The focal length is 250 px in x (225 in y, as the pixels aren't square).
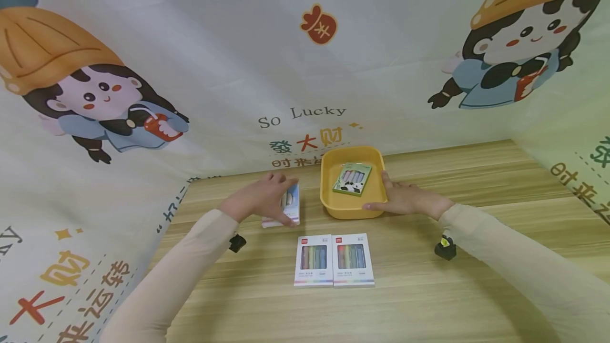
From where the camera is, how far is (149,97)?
0.54 meters

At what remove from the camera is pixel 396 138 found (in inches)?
27.04

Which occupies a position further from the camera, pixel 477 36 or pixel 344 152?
pixel 344 152

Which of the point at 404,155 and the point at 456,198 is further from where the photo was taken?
the point at 404,155

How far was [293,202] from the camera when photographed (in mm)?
540

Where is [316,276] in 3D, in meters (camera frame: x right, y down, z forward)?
(0.008, 0.238, 0.496)

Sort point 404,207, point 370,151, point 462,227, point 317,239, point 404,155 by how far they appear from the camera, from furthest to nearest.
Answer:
point 404,155, point 370,151, point 317,239, point 404,207, point 462,227

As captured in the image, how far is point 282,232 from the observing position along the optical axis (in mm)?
613

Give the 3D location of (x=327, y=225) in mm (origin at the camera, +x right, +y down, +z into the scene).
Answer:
(37, 150, 598)

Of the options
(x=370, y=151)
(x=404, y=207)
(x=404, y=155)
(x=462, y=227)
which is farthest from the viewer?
(x=404, y=155)

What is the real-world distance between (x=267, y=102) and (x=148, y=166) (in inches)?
15.64

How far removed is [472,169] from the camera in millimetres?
640

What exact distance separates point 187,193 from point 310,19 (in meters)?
0.65

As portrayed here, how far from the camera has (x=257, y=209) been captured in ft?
1.46

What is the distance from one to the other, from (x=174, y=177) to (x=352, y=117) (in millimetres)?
569

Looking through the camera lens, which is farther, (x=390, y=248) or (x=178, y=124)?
(x=178, y=124)

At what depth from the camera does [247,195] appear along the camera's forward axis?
17.30 inches

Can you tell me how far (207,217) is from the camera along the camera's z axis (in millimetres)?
393

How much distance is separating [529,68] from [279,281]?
685 mm

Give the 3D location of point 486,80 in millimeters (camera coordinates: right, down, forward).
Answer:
(354, -204, 500)

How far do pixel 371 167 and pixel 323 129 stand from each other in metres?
0.18

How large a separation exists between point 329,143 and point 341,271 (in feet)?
1.21

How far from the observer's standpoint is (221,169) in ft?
2.56
